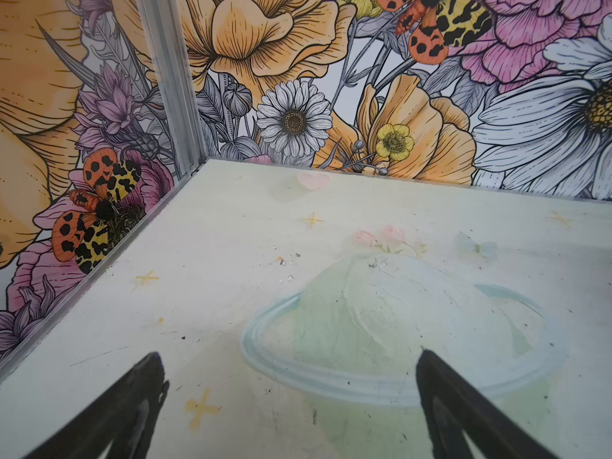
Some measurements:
Prompt: In this picture, how far from the camera is the surface at (262,127)?
(1) 18.0 inches
(2) 9.0 inches
Response: (1) 18.0 inches

Prompt: Camera distance of the surface at (230,218)?
(1) 1.5 inches
(2) 6.4 inches
(3) 3.1 inches
(4) 13.3 inches
Response: (4) 13.3 inches

Prompt: Between the surface at (59,183) and the surface at (384,407), which is further from where the shot was taken?
(1) the surface at (59,183)
(2) the surface at (384,407)
Response: (1) the surface at (59,183)

Prompt: How far away does the surface at (313,370) sit from the point where this was shot?
(1) 31.7 inches
(2) 16.0 inches
(3) 8.0 inches
Response: (3) 8.0 inches

Prompt: From the camera's point of view, how much farther is the surface at (257,202) than the surface at (45,372)?
(1) 3.3 inches
(2) 0.7 inches
(3) 1.5 inches
(4) 7.0 inches
Response: (4) 7.0 inches

